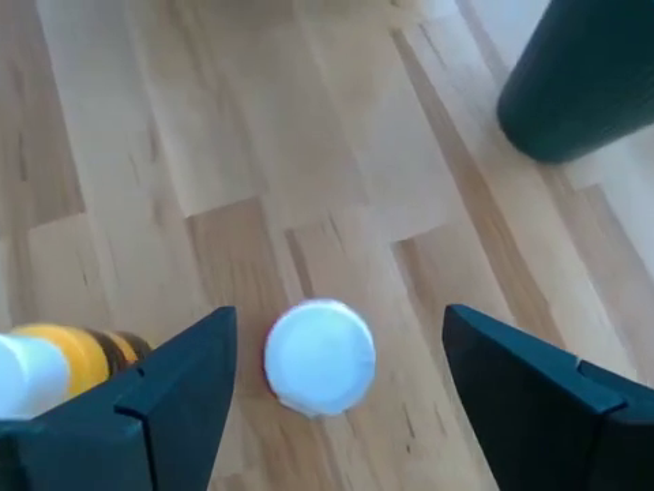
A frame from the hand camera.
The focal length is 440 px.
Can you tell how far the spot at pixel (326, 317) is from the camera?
11.2 cm.
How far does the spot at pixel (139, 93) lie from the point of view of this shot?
22.4 cm.
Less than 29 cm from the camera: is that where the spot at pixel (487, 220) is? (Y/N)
Y.
